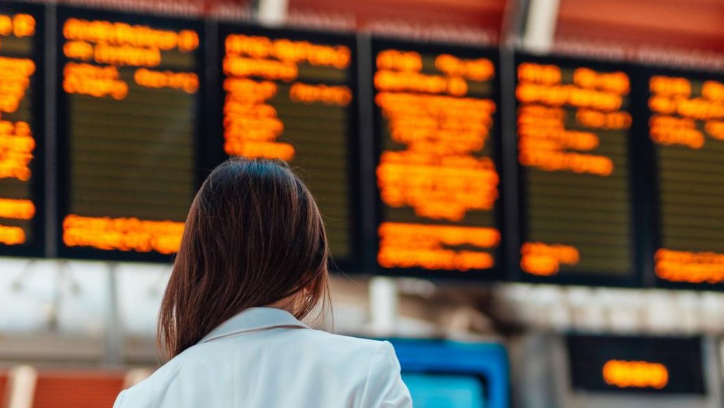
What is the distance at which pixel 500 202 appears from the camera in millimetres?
5858

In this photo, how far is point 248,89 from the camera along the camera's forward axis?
564 cm

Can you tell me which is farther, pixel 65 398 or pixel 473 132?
pixel 65 398

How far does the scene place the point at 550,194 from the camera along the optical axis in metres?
5.96

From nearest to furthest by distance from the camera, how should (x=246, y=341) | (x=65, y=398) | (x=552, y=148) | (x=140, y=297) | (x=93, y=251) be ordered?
(x=246, y=341) < (x=93, y=251) < (x=552, y=148) < (x=140, y=297) < (x=65, y=398)

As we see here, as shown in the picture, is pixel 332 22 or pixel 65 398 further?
pixel 65 398

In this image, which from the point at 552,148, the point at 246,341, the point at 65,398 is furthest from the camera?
the point at 65,398

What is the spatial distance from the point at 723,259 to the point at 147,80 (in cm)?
291

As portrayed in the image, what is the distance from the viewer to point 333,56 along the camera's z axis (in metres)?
5.84

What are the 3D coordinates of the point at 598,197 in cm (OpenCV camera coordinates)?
(115, -3, 602)

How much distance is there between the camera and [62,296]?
6.95 m

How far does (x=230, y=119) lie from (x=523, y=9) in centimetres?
278

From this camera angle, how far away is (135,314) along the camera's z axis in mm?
7163

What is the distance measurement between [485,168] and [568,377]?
1.13 meters

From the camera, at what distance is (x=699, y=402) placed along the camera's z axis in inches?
243

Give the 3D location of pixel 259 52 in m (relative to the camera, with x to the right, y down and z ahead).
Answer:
(-0.48, -0.71, 5.73)

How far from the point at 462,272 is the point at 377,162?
0.65m

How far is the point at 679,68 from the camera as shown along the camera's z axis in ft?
21.0

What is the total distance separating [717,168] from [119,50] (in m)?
3.03

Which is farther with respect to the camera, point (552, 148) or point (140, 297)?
point (140, 297)

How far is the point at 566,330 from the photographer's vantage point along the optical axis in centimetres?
616

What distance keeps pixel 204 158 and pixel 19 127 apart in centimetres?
82

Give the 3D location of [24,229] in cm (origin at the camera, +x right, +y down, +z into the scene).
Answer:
(-141, 11, 508)
